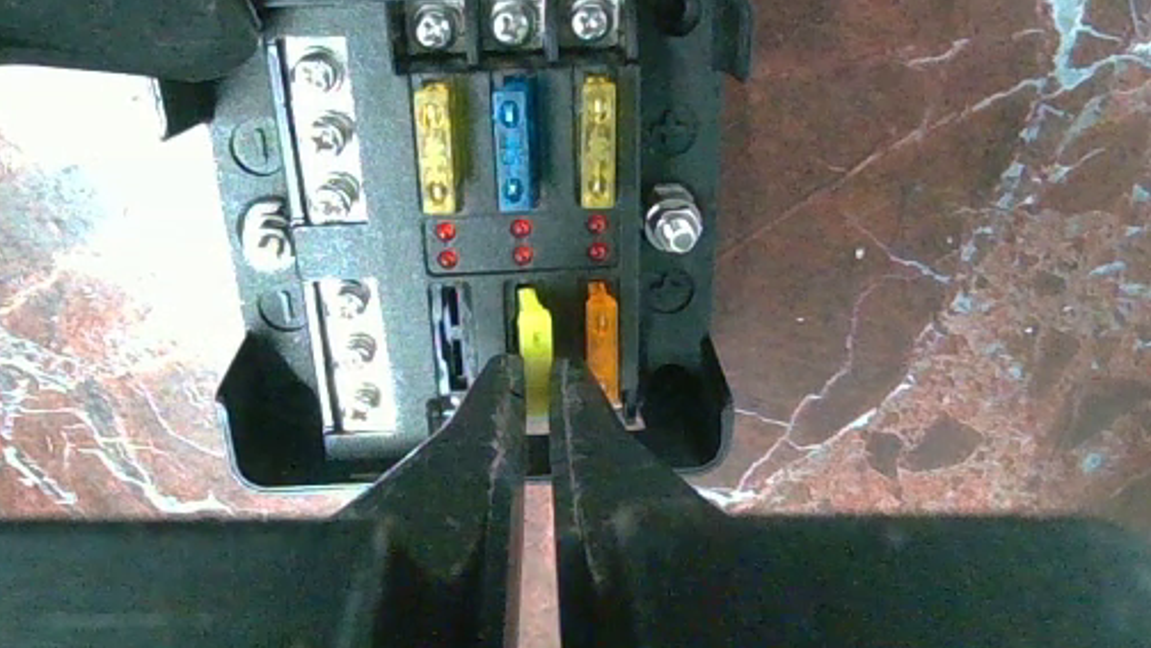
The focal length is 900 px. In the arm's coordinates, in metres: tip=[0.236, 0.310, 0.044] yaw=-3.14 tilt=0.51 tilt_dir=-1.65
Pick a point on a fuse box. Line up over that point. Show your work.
Fuse box: pixel (467, 166)
Going straight down, the gripper lands at: (513, 294)
Gap right in the image ~ -0.007 m
Gap up in the image ~ 0.033 m
Image right, in the arm's axes = (cos(yaw), sin(yaw)) = (cos(-3.14), sin(-3.14)) = (-1.000, -0.002)
Image up, in the arm's axes = (-sin(yaw), cos(yaw)) = (0.002, -1.000)
Move = gap right * image right + gap up * image up = -0.007 * (-1.000, -0.002) + 0.033 * (0.002, -1.000) = (0.007, -0.033) m
New position = tip + move = (0.236, 0.310) + (0.007, -0.033) = (0.243, 0.277) m
Distance to move = sqrt(0.007**2 + (-0.033)**2) = 0.034 m
Lined up before moving (within 0.02 m)? 0.034 >= 0.02, so no
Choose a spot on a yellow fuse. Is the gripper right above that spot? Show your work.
Yellow fuse: pixel (600, 97)
Going straight down, the gripper lands at: (513, 294)
Gap right in the image ~ 0.014 m
Gap up in the image ~ 0.045 m
Image right, in the arm's axes = (cos(yaw), sin(yaw)) = (cos(-3.14), sin(-3.14)) = (-1.000, -0.002)
Image up, in the arm's axes = (-sin(yaw), cos(yaw)) = (0.002, -1.000)
Move = gap right * image right + gap up * image up = 0.014 * (-1.000, -0.002) + 0.045 * (0.002, -1.000) = (-0.014, -0.045) m
New position = tip + move = (0.236, 0.310) + (-0.014, -0.045) = (0.222, 0.265) m
Distance to move = sqrt((-0.014)**2 + (-0.045)**2) = 0.047 m
Lined up (within 0.02 m)? 0.047 >= 0.02, so no
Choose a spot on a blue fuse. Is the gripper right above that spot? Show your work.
Blue fuse: pixel (513, 97)
Going straight down, the gripper lands at: (513, 294)
Gap right in the image ~ 0.000 m
Gap up in the image ~ 0.045 m
Image right, in the arm's axes = (cos(yaw), sin(yaw)) = (cos(-3.14), sin(-3.14)) = (-1.000, -0.002)
Image up, in the arm's axes = (-sin(yaw), cos(yaw)) = (0.002, -1.000)
Move = gap right * image right + gap up * image up = 0.000 * (-1.000, -0.002) + 0.045 * (0.002, -1.000) = (0.000, -0.045) m
New position = tip + move = (0.236, 0.310) + (0.000, -0.045) = (0.236, 0.265) m
Distance to move = sqrt(0.000**2 + (-0.045)**2) = 0.045 m
Lined up (within 0.02 m)? 0.045 >= 0.02, so no
